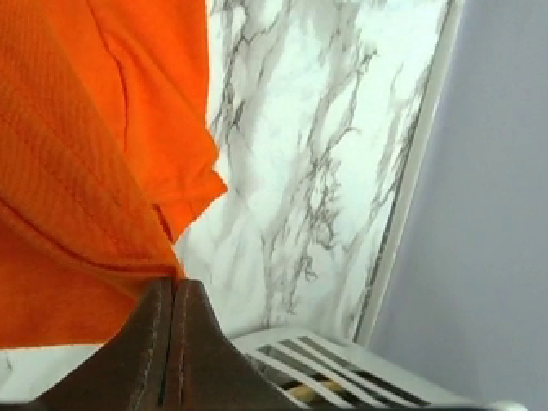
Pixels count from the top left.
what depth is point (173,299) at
0.128 m

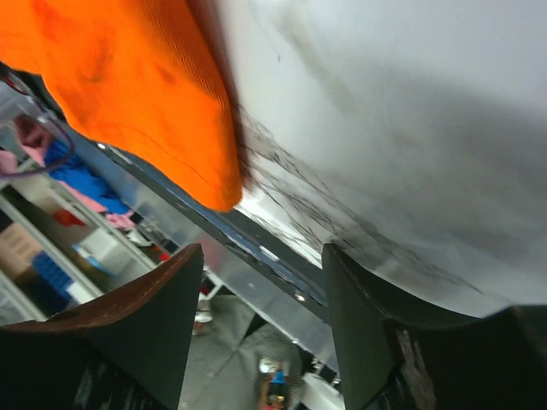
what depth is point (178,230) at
0.513 m

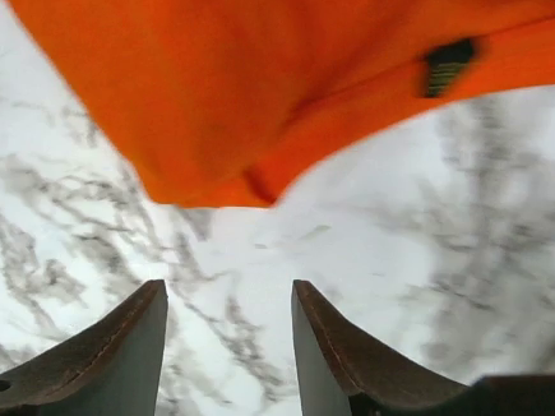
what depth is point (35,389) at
0.069 m

